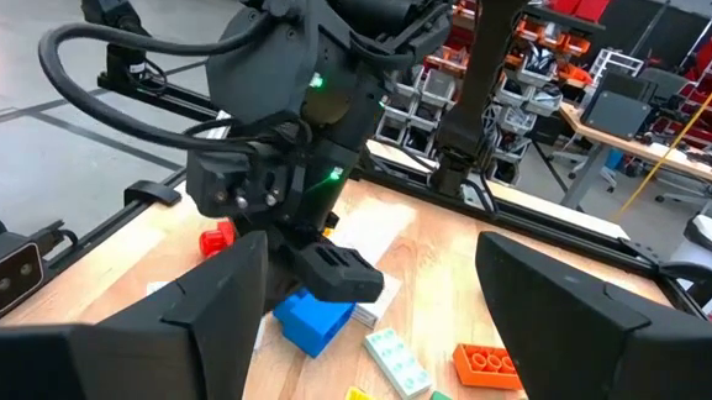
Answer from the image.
To aim at the blue block at (314, 319), where should the TCP go, across and up or down? A rough figure will do. Answer in a sentence.
Adjust 3 centimetres left and 18 centimetres down.
Tell me the distance from the viewpoint to the blue block at (314, 319). A rough figure will do. Answer in a sentence.
It's roughly 35 centimetres from the lens.
